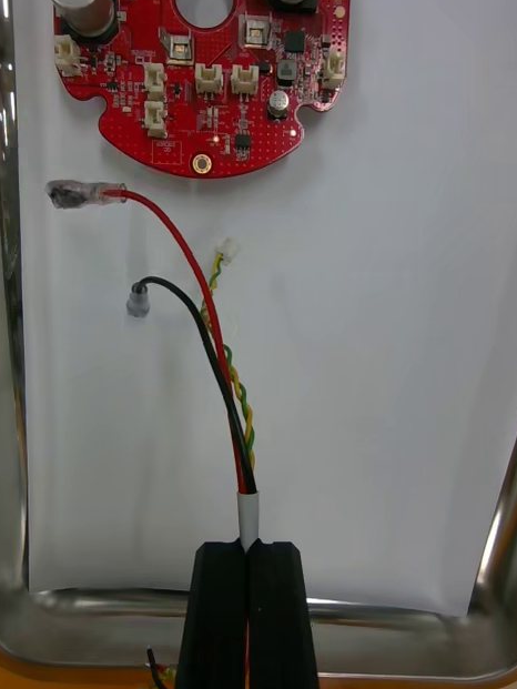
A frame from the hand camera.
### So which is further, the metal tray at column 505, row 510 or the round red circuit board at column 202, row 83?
I'd go with the metal tray.

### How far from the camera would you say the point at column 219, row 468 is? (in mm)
About 190 mm from the camera.

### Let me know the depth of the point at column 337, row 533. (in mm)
About 204 mm.

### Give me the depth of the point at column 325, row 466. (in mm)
Around 192 mm.

